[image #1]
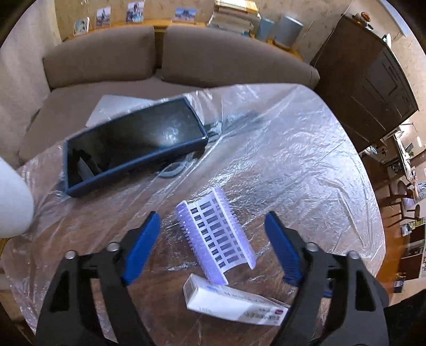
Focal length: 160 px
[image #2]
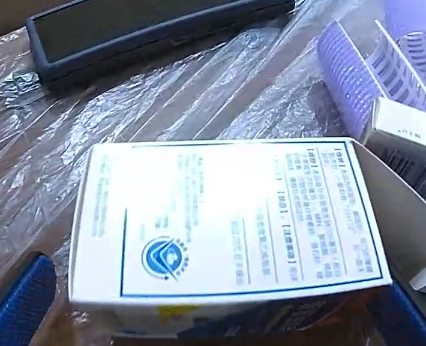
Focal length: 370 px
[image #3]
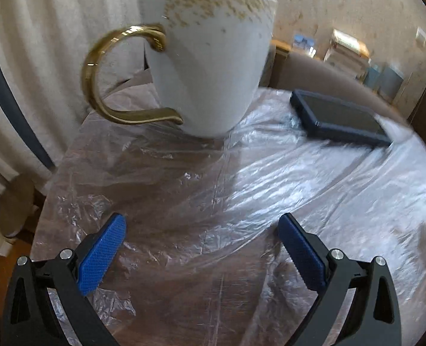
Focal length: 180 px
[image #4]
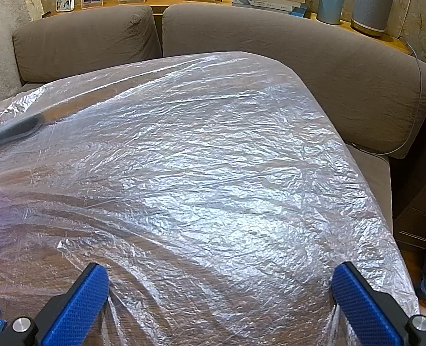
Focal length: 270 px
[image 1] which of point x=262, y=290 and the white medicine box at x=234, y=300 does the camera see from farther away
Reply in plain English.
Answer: The more distant is point x=262, y=290.
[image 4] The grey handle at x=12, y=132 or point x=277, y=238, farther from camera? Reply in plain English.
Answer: That's the grey handle at x=12, y=132.
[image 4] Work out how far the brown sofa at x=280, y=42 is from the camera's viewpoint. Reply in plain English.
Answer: The brown sofa at x=280, y=42 sits about 72.9 cm away.
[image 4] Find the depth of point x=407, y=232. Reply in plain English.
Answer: I'd say 83.2 cm.
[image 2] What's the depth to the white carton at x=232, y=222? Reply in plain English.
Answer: Around 8.6 cm.
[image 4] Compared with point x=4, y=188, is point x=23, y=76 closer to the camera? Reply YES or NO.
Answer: NO
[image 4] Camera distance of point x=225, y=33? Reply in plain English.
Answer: Its depth is about 77.8 cm.
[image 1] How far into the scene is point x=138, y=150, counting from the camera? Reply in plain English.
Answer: It's 14.1 cm away.
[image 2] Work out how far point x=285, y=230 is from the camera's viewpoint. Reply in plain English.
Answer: It's 8.5 cm away.
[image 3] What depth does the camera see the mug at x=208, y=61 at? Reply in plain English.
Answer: Roughly 9.2 cm from the viewpoint.
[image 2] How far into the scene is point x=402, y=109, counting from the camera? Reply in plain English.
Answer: I'd say 10.3 cm.
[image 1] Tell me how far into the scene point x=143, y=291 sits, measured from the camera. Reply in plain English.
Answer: Point x=143, y=291 sits about 11.0 cm away.
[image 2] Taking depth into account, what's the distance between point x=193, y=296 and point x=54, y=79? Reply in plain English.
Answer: Approximately 13.4 cm.
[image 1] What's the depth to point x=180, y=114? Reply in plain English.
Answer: Somewhere near 16.4 cm.
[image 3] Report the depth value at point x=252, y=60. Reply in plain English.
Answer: Depth: 10.2 cm.
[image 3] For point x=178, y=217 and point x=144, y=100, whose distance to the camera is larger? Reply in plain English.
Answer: Point x=144, y=100 is more distant.
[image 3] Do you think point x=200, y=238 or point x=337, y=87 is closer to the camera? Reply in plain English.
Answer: Point x=200, y=238 is the nearer one.
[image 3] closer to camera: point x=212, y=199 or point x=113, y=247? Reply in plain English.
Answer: It's point x=113, y=247.
